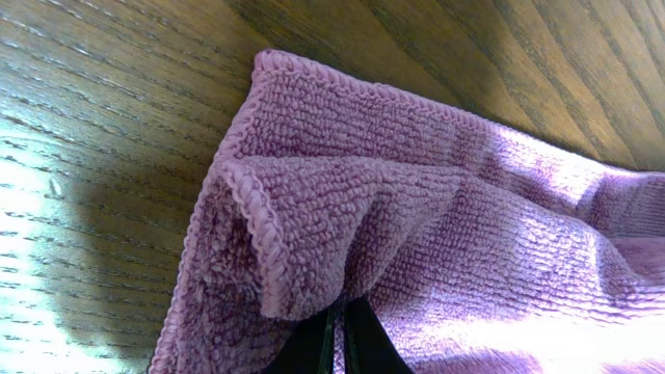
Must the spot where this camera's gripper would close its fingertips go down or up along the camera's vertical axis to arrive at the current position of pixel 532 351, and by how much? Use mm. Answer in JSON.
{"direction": "down", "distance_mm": 32}

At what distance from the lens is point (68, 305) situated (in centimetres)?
7.1

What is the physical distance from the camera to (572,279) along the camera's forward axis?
120 mm

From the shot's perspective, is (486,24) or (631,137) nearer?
(486,24)

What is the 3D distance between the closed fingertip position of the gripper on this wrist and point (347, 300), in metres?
0.014

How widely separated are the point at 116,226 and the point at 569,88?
0.142m

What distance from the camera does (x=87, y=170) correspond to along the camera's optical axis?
64 mm

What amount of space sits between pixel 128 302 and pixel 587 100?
158 millimetres

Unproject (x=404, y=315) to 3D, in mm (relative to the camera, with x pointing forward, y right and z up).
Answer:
(98, 20, -37)

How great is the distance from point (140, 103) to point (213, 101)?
13 millimetres

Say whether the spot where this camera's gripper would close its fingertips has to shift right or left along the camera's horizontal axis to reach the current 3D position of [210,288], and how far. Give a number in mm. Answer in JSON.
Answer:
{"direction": "left", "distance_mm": 26}

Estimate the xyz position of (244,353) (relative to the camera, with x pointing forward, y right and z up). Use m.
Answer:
(0.078, -0.021, -0.038)

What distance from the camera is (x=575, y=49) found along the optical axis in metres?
0.111

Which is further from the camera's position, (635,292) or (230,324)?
(635,292)

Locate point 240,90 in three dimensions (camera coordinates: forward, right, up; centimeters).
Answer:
(7.1, -2.0, 2.0)

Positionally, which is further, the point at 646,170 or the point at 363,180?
the point at 646,170

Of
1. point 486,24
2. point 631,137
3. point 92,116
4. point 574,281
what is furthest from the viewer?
point 631,137

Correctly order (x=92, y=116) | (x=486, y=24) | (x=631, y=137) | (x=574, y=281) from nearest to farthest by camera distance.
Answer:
(x=92, y=116), (x=486, y=24), (x=574, y=281), (x=631, y=137)

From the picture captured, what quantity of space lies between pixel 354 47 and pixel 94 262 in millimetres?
74

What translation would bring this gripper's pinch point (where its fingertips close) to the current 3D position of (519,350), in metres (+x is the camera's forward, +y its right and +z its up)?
(0.036, 0.073, -0.030)

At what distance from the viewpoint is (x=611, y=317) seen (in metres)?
0.128

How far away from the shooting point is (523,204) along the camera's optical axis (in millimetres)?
111

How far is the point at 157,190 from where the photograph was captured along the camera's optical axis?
7.1cm

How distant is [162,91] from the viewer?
0.065m

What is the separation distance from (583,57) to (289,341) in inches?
5.08

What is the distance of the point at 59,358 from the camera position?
0.240 ft

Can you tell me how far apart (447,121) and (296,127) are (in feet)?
0.144
